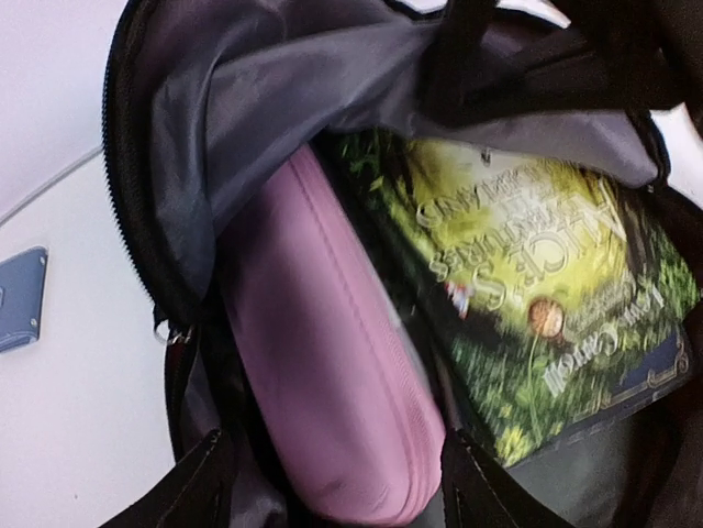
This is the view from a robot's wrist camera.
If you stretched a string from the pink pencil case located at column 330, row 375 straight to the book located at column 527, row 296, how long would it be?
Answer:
85 mm
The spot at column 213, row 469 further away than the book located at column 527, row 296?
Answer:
No
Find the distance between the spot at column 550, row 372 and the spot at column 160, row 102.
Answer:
163 mm
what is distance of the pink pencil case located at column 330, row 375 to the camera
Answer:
131 mm
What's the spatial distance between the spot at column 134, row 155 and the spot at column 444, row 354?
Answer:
124 mm
